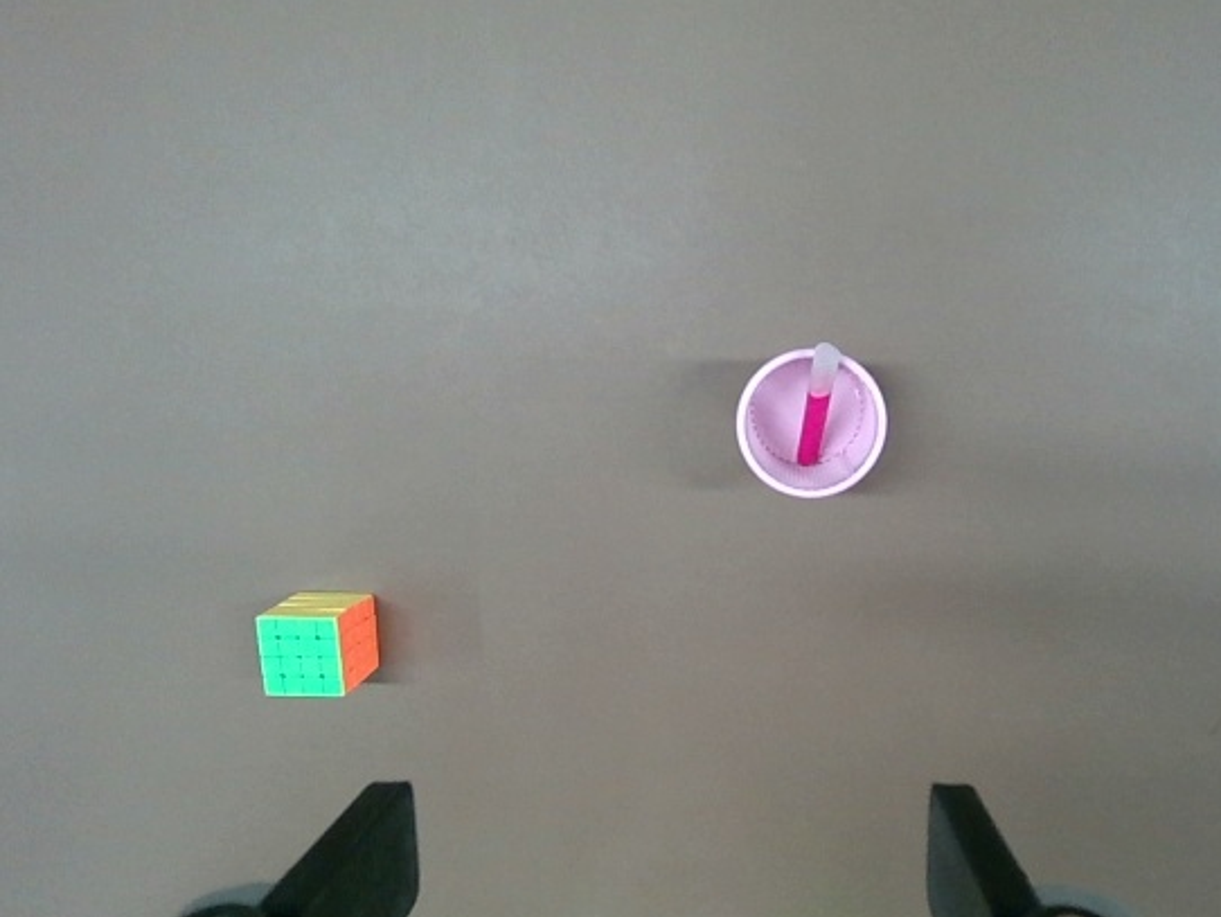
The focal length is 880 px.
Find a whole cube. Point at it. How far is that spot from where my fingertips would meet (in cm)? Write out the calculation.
Where the fingertips would meet: at (672, 840), depth ≈ 16.4 cm
Whole cube: at (318, 640), depth ≈ 61.6 cm
Ahead = object depth − fingertip depth = 61.6 − 16.4 = 45.2 cm
Right of the fingertips ≈ -27.9 cm
Down from the fingertips ≈ 3.1 cm
Distance = √(ahead² + right² + down²) = √(45.2² + (-27.9)² + 3.1²) = 53.2 cm
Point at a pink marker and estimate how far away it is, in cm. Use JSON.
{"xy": [827, 359], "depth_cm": 51.2}
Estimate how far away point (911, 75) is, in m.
0.57
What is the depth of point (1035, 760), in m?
0.66
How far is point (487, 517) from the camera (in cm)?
65.0
